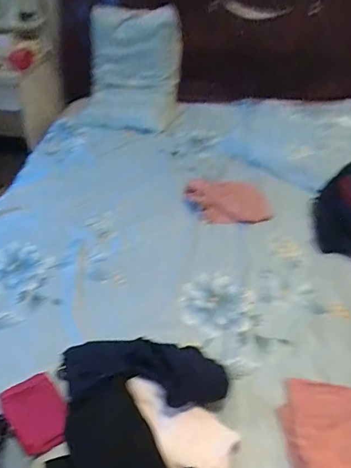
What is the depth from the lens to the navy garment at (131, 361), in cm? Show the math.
Edge pixels: (59, 370), (228, 378)
True size across the line of sight ≈ 36.8 cm
Size in pixels = √((228 - 59)² + (378 - 370)²) = 169 px
Focal length ≈ 420 px
Distance from the camera = focal length · true size / size in pixels = 420 · 36.8 / 169 = 91.5 cm
